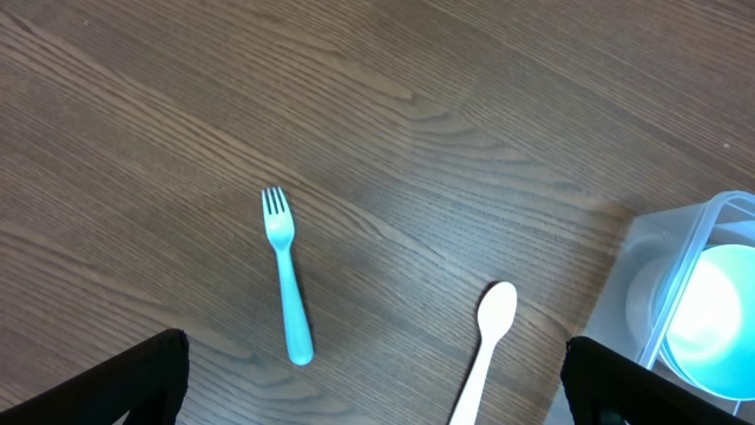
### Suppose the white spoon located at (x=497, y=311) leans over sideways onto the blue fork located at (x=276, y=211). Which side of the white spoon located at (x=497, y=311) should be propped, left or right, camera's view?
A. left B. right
A

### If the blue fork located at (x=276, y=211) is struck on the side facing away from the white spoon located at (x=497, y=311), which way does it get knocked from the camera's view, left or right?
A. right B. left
A

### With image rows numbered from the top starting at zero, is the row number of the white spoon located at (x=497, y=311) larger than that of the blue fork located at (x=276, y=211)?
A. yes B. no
A

